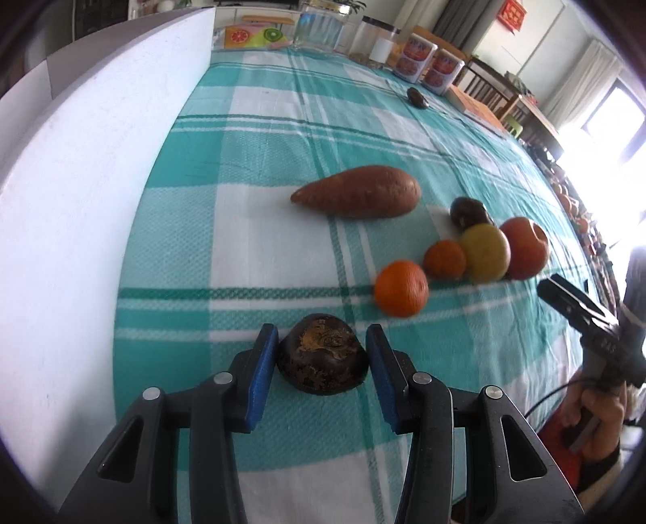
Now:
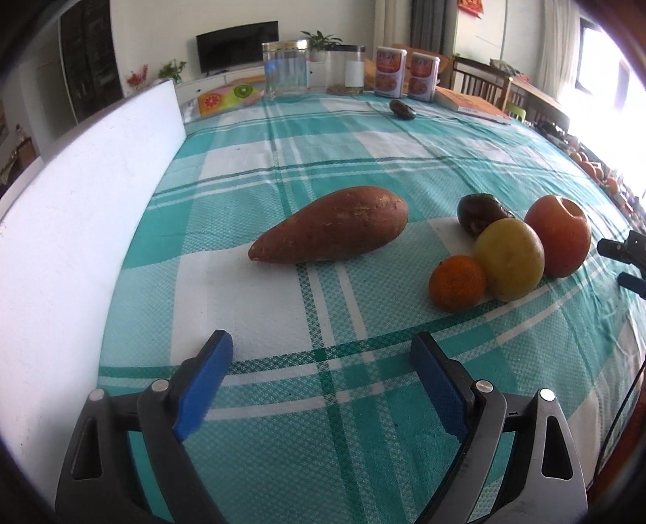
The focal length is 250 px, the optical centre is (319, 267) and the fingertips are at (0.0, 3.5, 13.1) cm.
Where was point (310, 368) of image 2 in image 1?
[337, 301]
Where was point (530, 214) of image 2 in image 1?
[505, 226]
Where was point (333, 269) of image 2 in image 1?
[355, 225]
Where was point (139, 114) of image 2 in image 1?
[186, 34]
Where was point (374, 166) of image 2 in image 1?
[389, 145]
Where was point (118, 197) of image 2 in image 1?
[154, 113]
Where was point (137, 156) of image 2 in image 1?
[174, 76]
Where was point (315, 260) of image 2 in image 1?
[345, 216]
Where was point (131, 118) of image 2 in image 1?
[180, 36]
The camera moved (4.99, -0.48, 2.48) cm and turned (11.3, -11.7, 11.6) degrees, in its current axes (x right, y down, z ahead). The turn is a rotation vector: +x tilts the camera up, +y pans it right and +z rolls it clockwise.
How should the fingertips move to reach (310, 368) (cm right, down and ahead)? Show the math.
Match in image 1: (337, 301)
Lens distortion: small
Without the rotation = (337, 301) rotated by (-11.3, 11.7, -11.6) degrees = (404, 345)
Shift in x = 404 - 310 = 94 px
Pixels from centre = 404 - 319 = 85 px
Depth = (focal length · move right - pixels from centre · move ahead) / shift = (250 · 4.99 - 85 · 2.48) / 94 = (1247.5 - 210.8) / 94 = 1036.7 / 94 = 11.0 cm
Right of the camera ≈ -0.4 cm
Down from the camera ≈ 4.8 cm
From the fingertips = (right, down, depth) - fingertips = (-0.4, 4.8, 11.0) - (0.0, 3.5, 13.1) = (-0.4, 1.3, -2.1) cm
Would closing now pinch that exact spot? yes
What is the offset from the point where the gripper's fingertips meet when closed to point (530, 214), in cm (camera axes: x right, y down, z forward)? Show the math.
Match in image 1: (505, 226)
Lens distortion: too large to triangulate
Estimated depth ≈ 14.1 cm
Right of the camera ≈ 16.6 cm
Down from the camera ≈ -4.1 cm
From the fingertips = (right, down, depth) - fingertips = (16.6, -4.1, 14.1) - (0.0, 3.5, 13.1) = (16.6, -7.6, 1.0) cm
Would closing now pinch that exact spot? no
